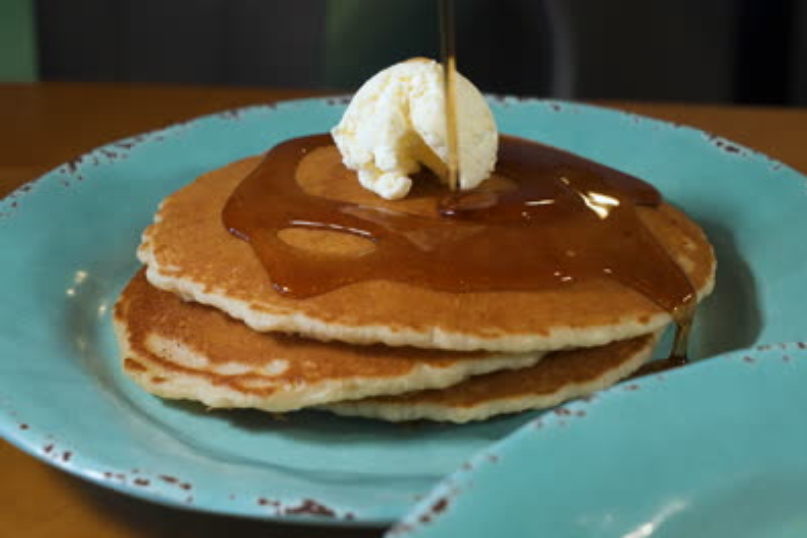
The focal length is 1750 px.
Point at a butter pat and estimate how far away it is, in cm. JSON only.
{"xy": [414, 129], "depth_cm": 48.1}
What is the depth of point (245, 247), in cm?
46.3
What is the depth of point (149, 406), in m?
0.442
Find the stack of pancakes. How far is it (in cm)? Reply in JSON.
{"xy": [371, 323], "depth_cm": 42.8}
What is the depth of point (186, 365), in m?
0.441
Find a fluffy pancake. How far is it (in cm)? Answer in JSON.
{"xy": [396, 306], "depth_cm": 43.3}
